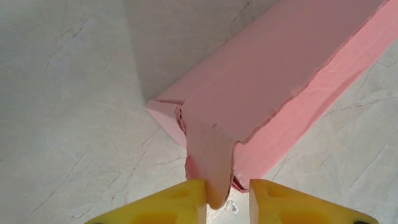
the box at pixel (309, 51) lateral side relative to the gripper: right
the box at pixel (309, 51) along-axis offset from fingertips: 0.017 m
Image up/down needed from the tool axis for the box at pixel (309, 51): up
